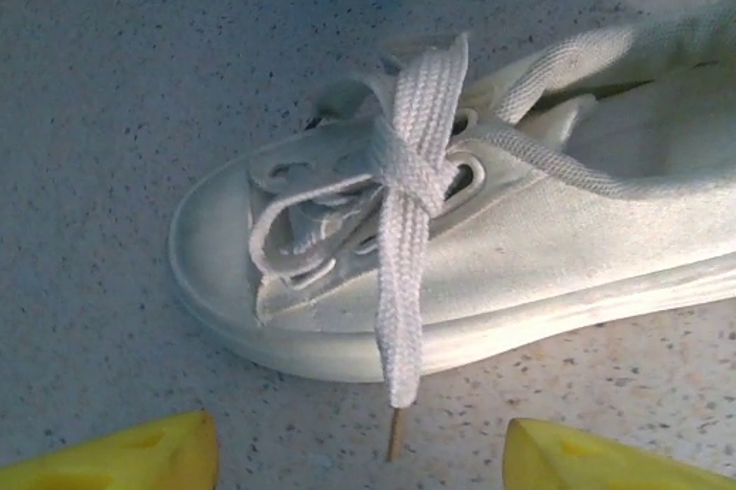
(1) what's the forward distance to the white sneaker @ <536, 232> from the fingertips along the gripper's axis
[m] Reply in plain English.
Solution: In the pointing direction, the distance still to close between the jaws and the white sneaker @ <536, 232> is 0.066 metres.
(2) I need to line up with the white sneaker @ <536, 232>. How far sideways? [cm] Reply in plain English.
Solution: The arm's lateral step to align the jaws with the white sneaker @ <536, 232> is 4.7 centimetres right.
